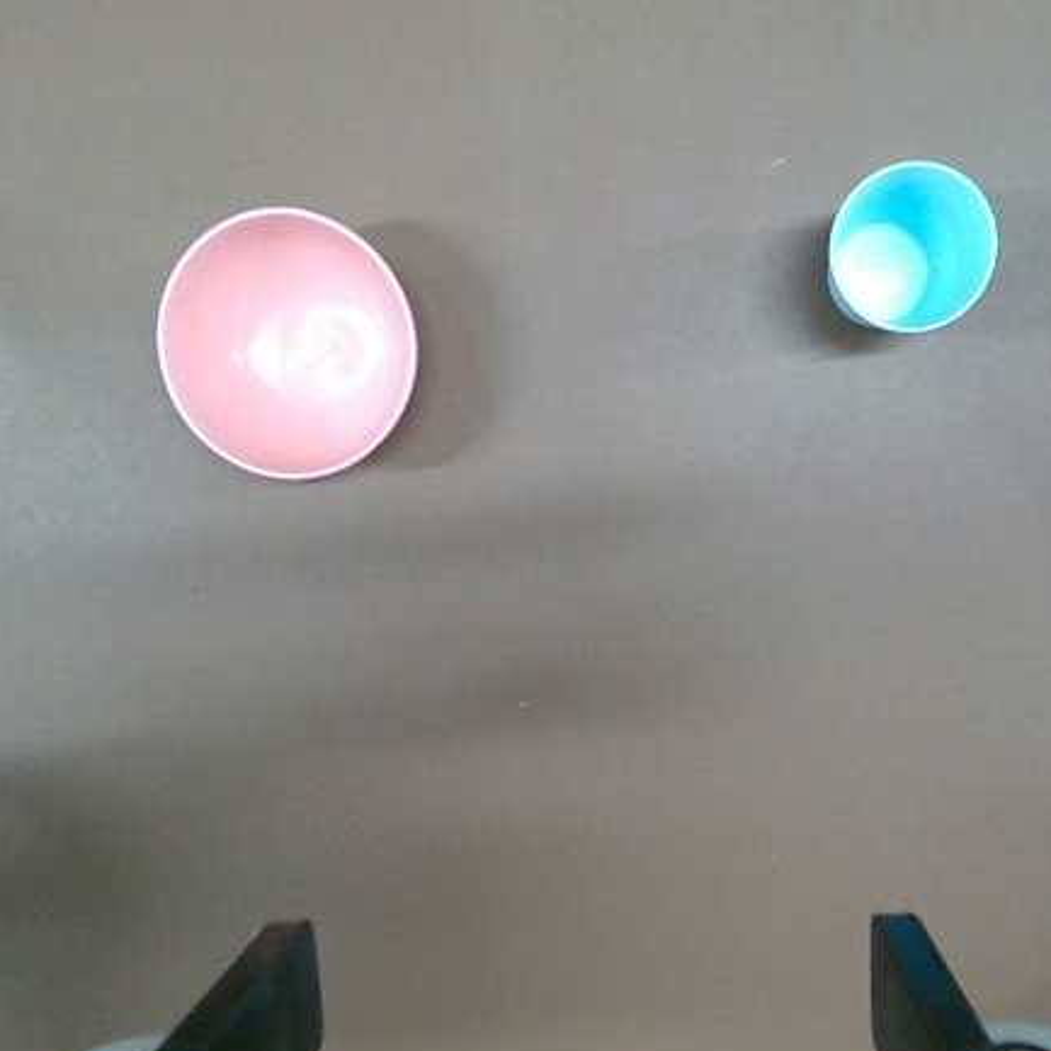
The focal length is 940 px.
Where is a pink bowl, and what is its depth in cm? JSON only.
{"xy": [285, 321], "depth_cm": 50.9}
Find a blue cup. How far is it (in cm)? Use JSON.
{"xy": [911, 243], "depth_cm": 50.0}
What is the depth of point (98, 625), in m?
0.561
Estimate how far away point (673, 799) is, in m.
0.565
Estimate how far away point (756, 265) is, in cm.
51.0
